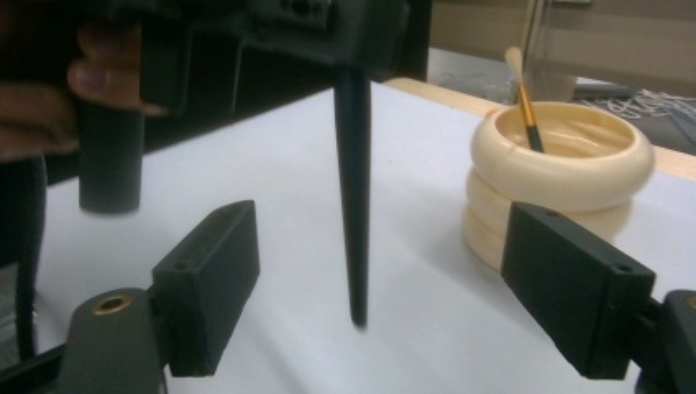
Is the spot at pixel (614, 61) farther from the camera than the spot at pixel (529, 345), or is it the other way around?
the spot at pixel (614, 61)
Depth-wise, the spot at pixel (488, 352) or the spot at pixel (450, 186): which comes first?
the spot at pixel (488, 352)
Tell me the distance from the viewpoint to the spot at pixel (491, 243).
24.7 cm
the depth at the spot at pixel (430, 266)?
26.9 cm
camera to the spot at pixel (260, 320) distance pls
24.3 cm
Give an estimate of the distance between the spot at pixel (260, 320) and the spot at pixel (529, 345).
17.1 cm
